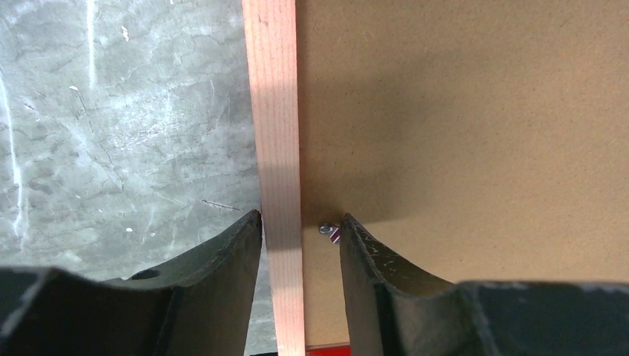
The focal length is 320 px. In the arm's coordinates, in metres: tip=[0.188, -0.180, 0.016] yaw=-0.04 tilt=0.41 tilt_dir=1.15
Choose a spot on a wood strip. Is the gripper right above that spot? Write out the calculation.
Wood strip: at (269, 14)
Going straight down, the gripper lands at: (300, 216)
Offset right in the picture ≈ -0.008 m
Offset up in the picture ≈ 0.084 m
Picture right, in the arm's axes = (cos(yaw), sin(yaw)) = (cos(-0.04), sin(-0.04)) = (0.999, -0.040)
Picture up, in the arm's axes = (-sin(yaw), cos(yaw)) = (0.040, 0.999)
Move = offset right × picture right + offset up × picture up = -0.008 × (0.999, -0.040) + 0.084 × (0.040, 0.999) = (-0.005, 0.084) m
New position = tip + move = (0.188, -0.180) + (-0.005, 0.084) = (0.183, -0.096) m
Length of the move = √((-0.005)² + 0.084²) = 0.084 m
Lined up (within 0.02 m)? 0.084 ≥ 0.02, so no
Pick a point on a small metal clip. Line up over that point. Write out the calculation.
Small metal clip: at (331, 230)
Going straight down, the gripper lands at: (300, 216)
Offset right in the picture ≈ 0.017 m
Offset up in the picture ≈ -0.013 m
Picture right, in the arm's axes = (cos(yaw), sin(yaw)) = (cos(-0.04), sin(-0.04)) = (0.999, -0.040)
Picture up, in the arm's axes = (-sin(yaw), cos(yaw)) = (0.040, 0.999)
Move = offset right × picture right + offset up × picture up = 0.017 × (0.999, -0.040) + (-0.013) × (0.040, 0.999) = (0.016, -0.014) m
New position = tip + move = (0.188, -0.180) + (0.016, -0.014) = (0.204, -0.194) m
Length of the move = √(0.016² + (-0.014)²) = 0.021 m
Lined up before the move (within 0.02 m)? 0.021 ≥ 0.02, so no
